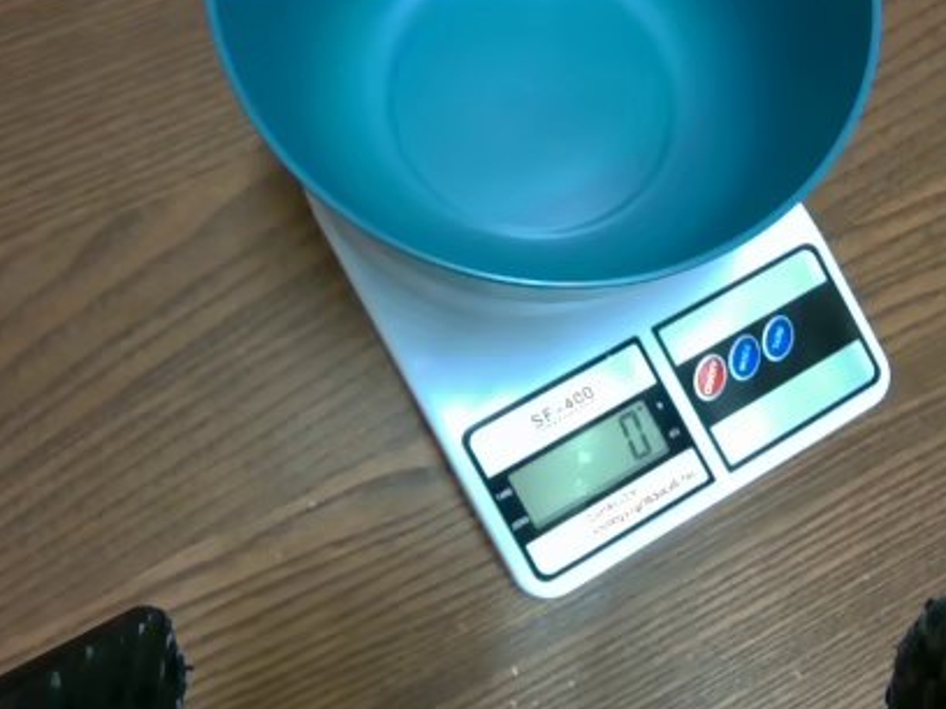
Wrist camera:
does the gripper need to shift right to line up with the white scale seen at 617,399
Yes.

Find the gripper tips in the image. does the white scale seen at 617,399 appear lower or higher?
Higher.

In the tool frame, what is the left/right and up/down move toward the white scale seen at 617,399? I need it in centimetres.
2.3 cm right, 4.1 cm down.

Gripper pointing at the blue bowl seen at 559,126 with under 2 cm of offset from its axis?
No.

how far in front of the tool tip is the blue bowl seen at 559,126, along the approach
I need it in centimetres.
Approx. 18.4 cm.

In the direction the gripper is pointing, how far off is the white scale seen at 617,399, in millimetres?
Approx. 151 mm.

